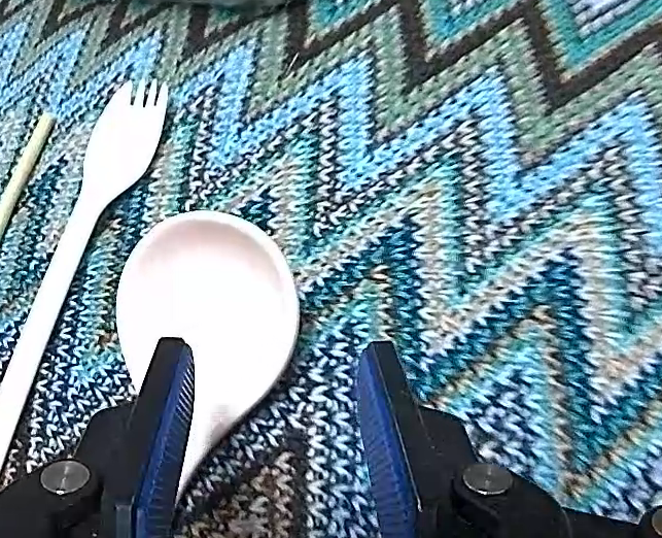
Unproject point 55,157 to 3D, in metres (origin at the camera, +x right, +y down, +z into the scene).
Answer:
(-0.100, -0.039, 0.213)

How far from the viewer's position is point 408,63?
0.634 feet

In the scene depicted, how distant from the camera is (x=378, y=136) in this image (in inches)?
7.22

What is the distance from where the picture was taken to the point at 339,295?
0.539 ft

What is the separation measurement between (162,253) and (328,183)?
0.05m

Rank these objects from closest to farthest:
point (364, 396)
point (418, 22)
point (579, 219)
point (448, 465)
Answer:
point (448, 465) → point (364, 396) → point (579, 219) → point (418, 22)

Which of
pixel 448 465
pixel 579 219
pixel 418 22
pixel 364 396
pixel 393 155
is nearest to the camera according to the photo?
pixel 448 465

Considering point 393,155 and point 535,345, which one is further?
point 393,155

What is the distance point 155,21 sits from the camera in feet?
0.77

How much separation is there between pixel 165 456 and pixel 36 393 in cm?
10.2

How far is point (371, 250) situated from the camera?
0.17 m

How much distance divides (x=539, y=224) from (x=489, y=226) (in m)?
0.01

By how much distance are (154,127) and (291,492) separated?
0.13 meters

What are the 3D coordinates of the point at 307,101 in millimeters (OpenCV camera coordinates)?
(-7, -53, 196)

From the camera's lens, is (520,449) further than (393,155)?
No

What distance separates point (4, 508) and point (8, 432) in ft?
0.36

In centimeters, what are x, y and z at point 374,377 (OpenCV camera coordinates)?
(0.8, 1.9, 10.9)

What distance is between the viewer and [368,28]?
0.20 metres

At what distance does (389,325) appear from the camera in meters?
0.16

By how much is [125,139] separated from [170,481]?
142mm

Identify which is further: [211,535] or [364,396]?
[211,535]

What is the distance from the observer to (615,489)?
0.414ft

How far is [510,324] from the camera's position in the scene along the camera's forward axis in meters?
0.15
